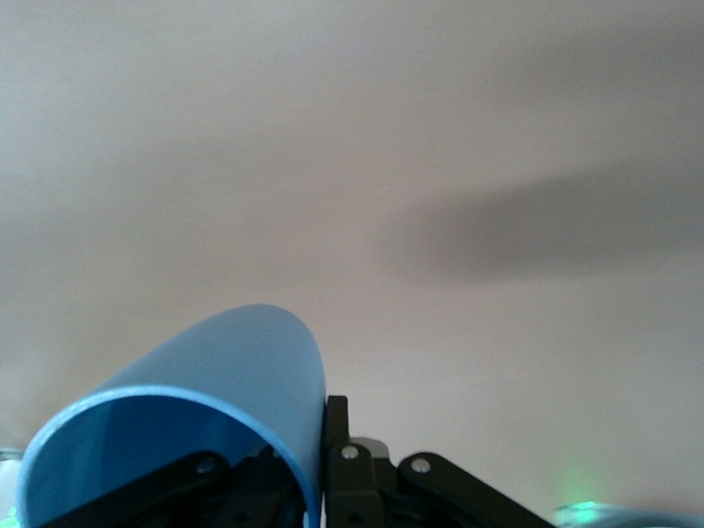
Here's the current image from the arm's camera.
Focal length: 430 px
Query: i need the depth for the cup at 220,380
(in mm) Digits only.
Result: 117
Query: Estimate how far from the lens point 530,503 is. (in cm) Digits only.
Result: 48.6
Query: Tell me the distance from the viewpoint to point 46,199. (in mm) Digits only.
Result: 425
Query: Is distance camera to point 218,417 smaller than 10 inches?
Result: yes
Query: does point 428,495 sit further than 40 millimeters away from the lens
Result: yes
